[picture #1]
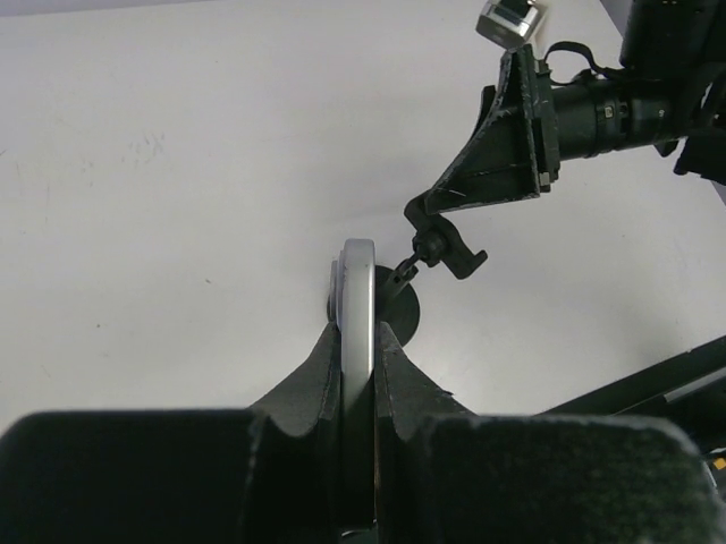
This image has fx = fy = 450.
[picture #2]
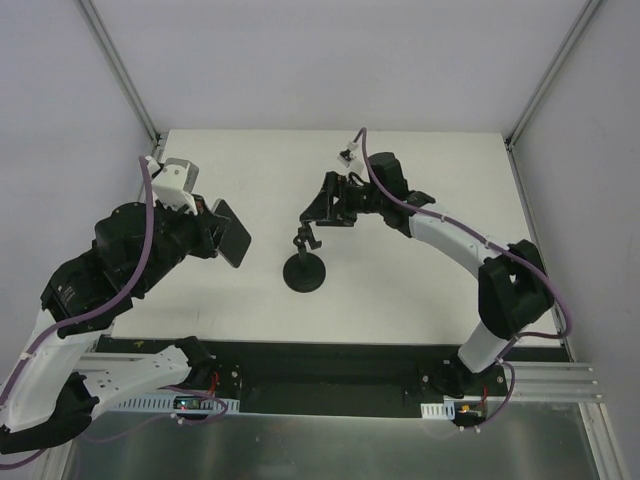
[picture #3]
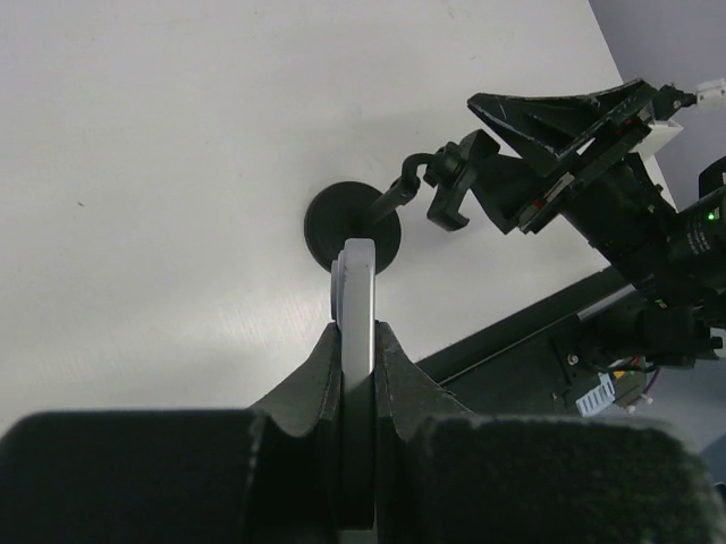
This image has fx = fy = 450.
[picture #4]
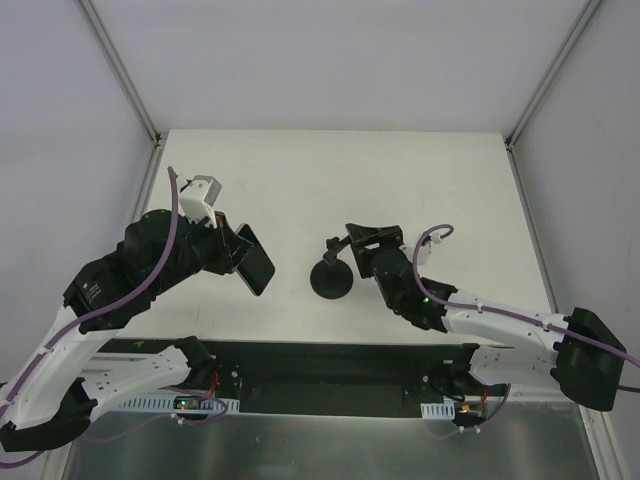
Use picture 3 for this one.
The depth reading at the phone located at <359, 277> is 10.9 centimeters.
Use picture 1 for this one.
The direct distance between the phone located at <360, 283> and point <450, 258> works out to 26.1 centimeters.
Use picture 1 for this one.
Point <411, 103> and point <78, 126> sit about 44.2 centimeters from each other.
